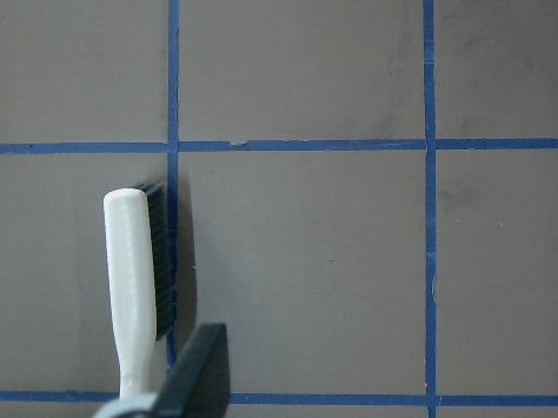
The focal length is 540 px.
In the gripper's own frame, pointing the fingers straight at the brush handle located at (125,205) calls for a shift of 20 centimeters to the left and 3 centimeters down.
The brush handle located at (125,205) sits 37 centimeters from the gripper's fingertips.
